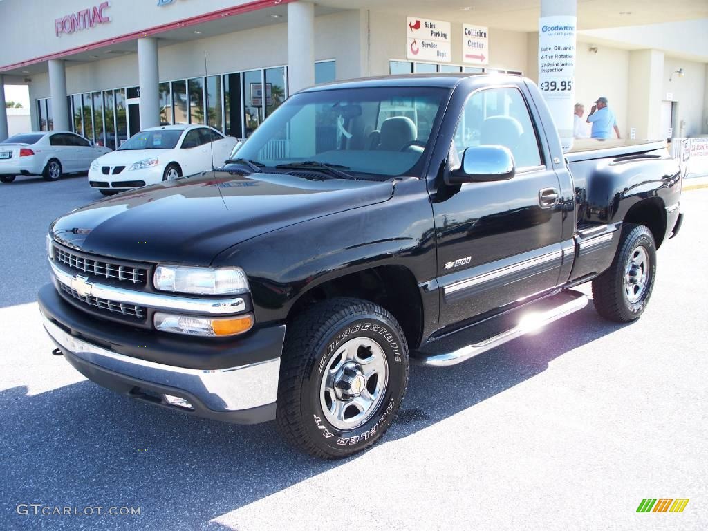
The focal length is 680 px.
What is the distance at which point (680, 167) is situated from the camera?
609 centimetres

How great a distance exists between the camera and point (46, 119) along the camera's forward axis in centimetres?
3200

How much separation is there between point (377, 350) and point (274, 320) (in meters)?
0.67

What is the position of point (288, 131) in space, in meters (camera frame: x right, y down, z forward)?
(-0.43, -0.88, 4.45)

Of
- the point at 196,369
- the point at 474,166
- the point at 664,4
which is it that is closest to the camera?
the point at 196,369

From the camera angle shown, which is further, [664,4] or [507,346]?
[664,4]

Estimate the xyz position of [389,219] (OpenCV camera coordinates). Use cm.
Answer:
(18, -23, 337)

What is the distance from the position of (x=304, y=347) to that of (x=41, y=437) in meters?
1.64

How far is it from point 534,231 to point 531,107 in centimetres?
87

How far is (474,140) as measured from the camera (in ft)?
13.5

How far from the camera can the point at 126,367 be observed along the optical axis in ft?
9.75

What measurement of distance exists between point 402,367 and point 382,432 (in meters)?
0.35

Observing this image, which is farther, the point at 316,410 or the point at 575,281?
the point at 575,281

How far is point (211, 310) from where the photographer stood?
284cm

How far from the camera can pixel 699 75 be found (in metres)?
33.5

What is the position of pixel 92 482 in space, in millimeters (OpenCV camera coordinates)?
(-1220, 1011, 3176)

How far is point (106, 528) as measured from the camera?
2828mm

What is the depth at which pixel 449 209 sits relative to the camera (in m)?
3.66

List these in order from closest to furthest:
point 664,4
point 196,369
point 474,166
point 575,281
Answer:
point 196,369 → point 474,166 → point 575,281 → point 664,4

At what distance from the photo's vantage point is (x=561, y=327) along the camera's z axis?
217 inches

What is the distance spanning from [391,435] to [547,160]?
205 centimetres

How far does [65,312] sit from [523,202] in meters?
2.63

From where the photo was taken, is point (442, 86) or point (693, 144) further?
point (693, 144)
